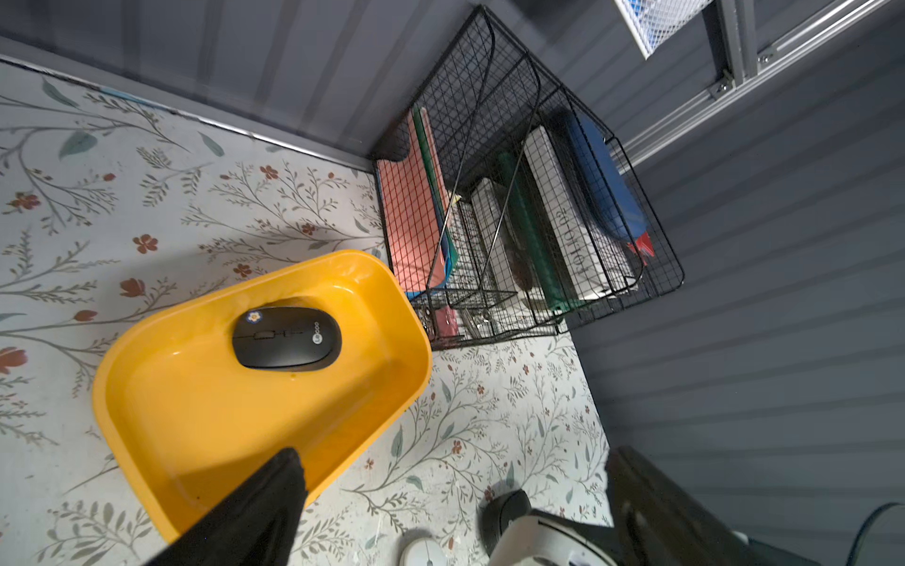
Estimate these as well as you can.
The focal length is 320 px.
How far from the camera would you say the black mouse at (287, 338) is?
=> about 29.6 centimeters
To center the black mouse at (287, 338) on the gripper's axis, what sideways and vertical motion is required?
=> left: 15.3 centimeters, down: 8.9 centimeters
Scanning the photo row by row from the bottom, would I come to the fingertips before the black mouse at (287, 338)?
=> yes
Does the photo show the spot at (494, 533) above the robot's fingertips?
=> no
